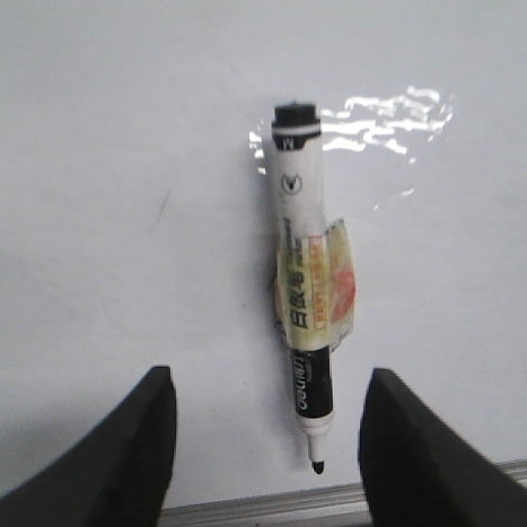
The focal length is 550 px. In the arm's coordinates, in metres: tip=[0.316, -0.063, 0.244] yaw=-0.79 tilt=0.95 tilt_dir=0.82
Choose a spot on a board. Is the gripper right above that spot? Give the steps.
Board: at (77, 227)
Spot straight below the gripper: (271, 514)
Error right in the picture ≈ -0.069 m
Error up in the picture ≈ 0.077 m
Picture right, in the arm's axes = (cos(yaw), sin(yaw)) = (cos(-0.79), sin(-0.79)) = (0.704, -0.710)
Picture up, in the arm's axes = (-sin(yaw), cos(yaw)) = (0.710, 0.704)
Move = error right × picture right + error up × picture up = -0.069 × (0.704, -0.710) + 0.077 × (0.710, 0.704) = (0.006, 0.103) m
Goal = tip + move = (0.316, -0.063) + (0.006, 0.103) = (0.322, 0.040) m
Distance to move = √(0.006² + 0.103²) = 0.103 m
Lined up (within 0.02 m)? 0.103 ≥ 0.02, so no
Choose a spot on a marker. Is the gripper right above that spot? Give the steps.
Marker: at (302, 271)
Spot straight below the gripper: (271, 514)
Error right in the picture ≈ 0.010 m
Error up in the picture ≈ 0.057 m
Picture right, in the arm's axes = (cos(yaw), sin(yaw)) = (cos(-0.79), sin(-0.79)) = (0.704, -0.710)
Picture up, in the arm's axes = (-sin(yaw), cos(yaw)) = (0.710, 0.704)
Move = error right × picture right + error up × picture up = 0.010 × (0.704, -0.710) + 0.057 × (0.710, 0.704) = (0.048, 0.033) m
Goal = tip + move = (0.316, -0.063) + (0.048, 0.033) = (0.364, -0.030) m
Distance to move = √(0.048² + 0.033²) = 0.058 m
Lined up (within 0.02 m)? 0.058 ≥ 0.02, so no
